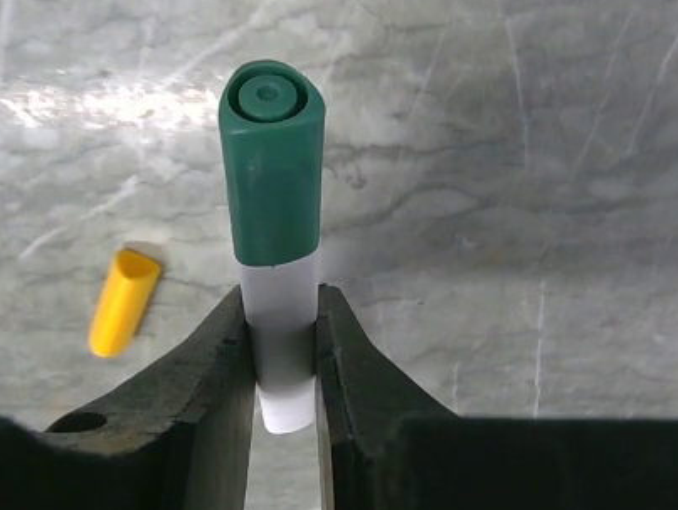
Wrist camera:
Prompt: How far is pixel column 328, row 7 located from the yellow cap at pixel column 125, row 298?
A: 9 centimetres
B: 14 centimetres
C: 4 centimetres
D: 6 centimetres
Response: A

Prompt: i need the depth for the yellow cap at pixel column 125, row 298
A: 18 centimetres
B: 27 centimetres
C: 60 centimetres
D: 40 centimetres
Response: A

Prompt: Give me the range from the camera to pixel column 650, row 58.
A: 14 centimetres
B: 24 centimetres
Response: A

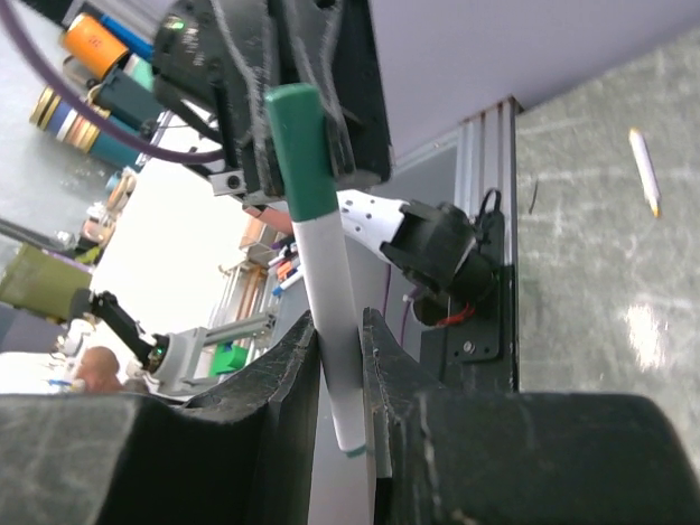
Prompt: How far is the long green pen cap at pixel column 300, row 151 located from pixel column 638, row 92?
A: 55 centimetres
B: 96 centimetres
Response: A

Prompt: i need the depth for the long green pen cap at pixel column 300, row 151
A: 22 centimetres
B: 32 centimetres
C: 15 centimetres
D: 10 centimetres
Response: D

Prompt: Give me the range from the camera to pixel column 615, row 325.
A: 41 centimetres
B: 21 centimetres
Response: A

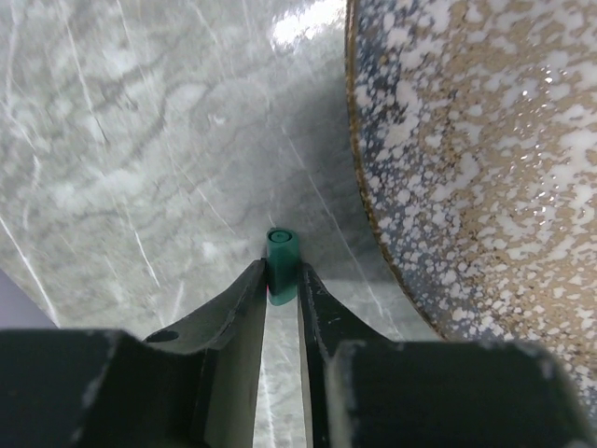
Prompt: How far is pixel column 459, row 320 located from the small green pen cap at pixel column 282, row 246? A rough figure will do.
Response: 7 centimetres.

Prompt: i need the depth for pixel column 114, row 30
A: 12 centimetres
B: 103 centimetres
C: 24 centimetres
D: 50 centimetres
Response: A

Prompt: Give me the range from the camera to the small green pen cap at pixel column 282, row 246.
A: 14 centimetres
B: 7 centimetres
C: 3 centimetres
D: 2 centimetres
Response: A

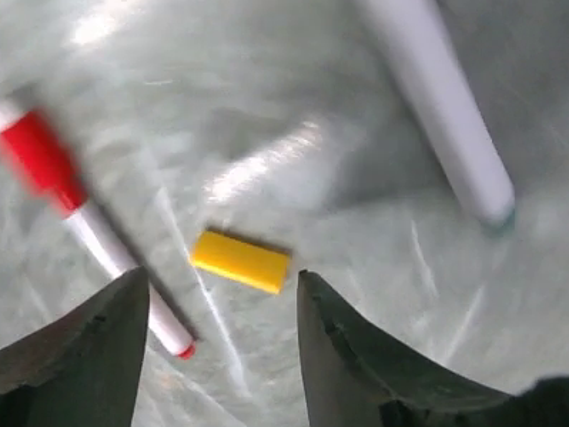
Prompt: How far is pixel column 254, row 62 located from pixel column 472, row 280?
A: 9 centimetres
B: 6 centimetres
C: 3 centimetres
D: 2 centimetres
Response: A

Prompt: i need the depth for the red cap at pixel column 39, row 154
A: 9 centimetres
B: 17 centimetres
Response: B

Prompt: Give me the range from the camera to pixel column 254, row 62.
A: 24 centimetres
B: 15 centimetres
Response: B

